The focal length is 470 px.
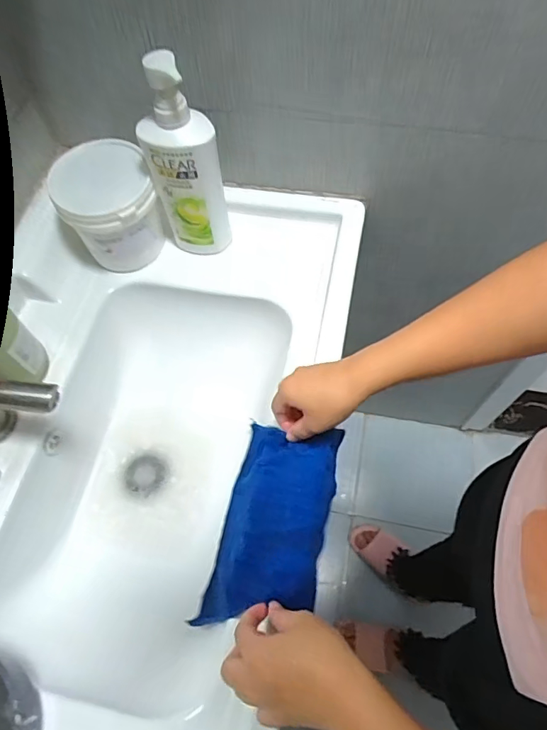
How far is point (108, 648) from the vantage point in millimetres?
504

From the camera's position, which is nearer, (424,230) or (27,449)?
(27,449)

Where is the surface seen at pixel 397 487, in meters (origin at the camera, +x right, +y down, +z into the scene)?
(0.346, 0.342, 1.299)

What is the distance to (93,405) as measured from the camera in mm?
644

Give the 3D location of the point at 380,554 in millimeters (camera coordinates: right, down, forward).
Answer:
(262, 465, 1146)

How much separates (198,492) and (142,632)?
0.182 m

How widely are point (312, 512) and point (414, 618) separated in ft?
2.650

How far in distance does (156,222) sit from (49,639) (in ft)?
1.649

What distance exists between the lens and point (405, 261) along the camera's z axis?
0.721 m

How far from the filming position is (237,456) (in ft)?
2.200

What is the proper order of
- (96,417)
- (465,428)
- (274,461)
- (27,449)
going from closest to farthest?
(274,461) < (27,449) < (96,417) < (465,428)

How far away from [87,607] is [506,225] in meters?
0.713

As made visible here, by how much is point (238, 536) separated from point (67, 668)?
0.213m

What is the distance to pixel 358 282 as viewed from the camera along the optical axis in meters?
0.773

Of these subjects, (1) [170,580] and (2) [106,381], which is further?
(2) [106,381]

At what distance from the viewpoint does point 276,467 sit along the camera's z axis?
0.506 meters

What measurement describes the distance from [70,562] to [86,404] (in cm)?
20.0

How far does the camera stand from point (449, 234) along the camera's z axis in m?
0.666

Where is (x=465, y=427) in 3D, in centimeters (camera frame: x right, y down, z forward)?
(53.5, 17.3, 130.1)

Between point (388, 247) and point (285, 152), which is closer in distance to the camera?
point (285, 152)

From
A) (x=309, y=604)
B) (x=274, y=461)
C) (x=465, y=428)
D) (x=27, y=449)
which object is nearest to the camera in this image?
(x=309, y=604)

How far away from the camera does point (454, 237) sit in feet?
2.192

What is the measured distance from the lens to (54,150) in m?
0.661
